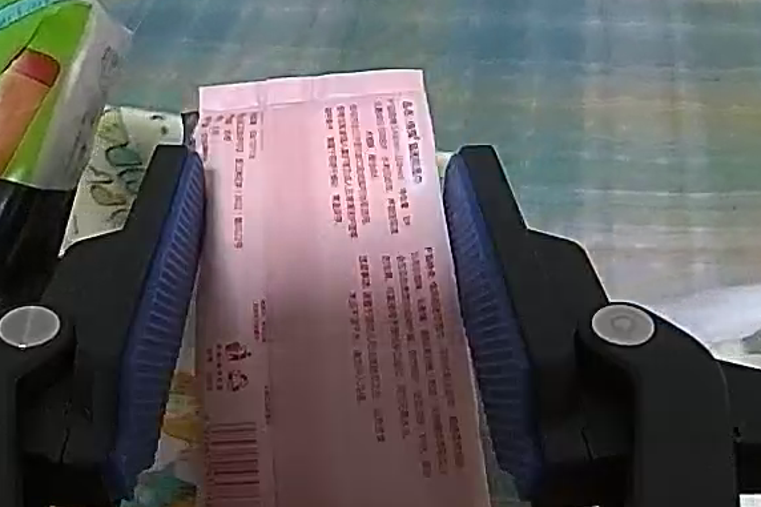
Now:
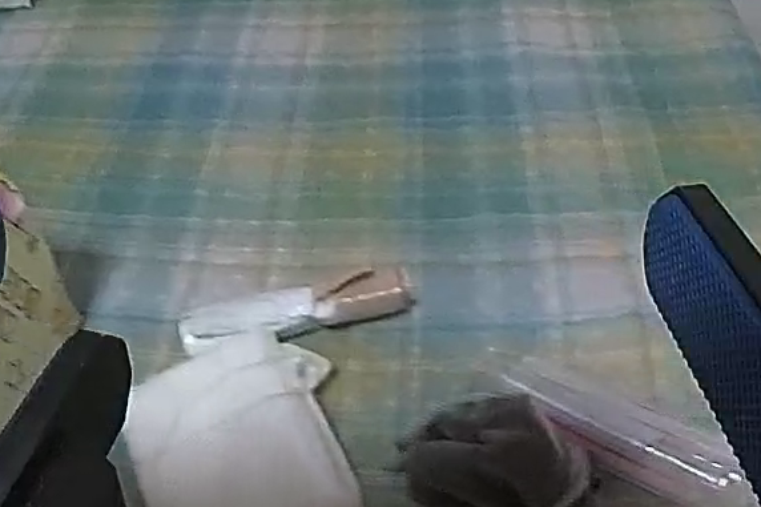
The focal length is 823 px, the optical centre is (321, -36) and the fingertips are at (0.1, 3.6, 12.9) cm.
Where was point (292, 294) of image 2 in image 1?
[758, 293]
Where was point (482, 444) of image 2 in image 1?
out of view
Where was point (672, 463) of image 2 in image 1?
out of view
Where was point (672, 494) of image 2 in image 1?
out of view
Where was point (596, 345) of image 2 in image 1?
out of view
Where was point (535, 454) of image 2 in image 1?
out of view
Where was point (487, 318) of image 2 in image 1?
out of view
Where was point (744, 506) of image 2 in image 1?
out of view
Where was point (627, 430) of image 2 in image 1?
out of view
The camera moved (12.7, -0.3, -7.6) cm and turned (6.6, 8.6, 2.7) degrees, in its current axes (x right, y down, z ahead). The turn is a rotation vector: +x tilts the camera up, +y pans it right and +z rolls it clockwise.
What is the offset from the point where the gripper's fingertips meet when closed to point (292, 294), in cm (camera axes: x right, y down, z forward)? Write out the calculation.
Match in image 1: (758, 293)
Lens distortion: too large to triangulate
Depth ≈ 31.2 cm
Right of the camera ≈ -1.2 cm
Down from the camera ≈ 13.3 cm
Offset = (right, down, depth) - fingertips = (-1.2, 13.3, 31.2) - (0.1, 3.6, 12.9) = (-1.3, 9.7, 18.3) cm
Would the fingertips close on that exact spot? no
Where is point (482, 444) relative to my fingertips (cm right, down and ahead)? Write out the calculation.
Match in image 1: out of view, so can't triangulate
Depth ≈ 21.8 cm
Right of the camera ≈ 4.9 cm
Down from the camera ≈ 14.7 cm
Offset = (right, down, depth) - fingertips = (4.9, 14.7, 21.8) - (0.1, 3.6, 12.9) = (4.8, 11.1, 8.9) cm
Would the fingertips close on that exact spot? no
